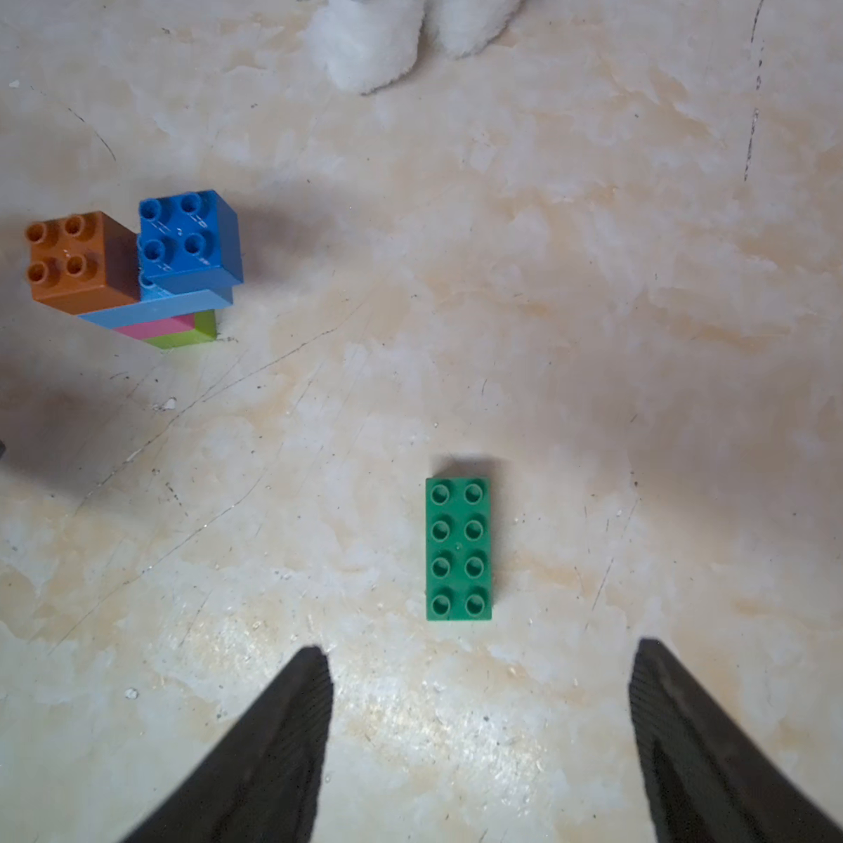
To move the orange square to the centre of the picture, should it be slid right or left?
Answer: Right
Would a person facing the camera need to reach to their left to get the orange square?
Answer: No
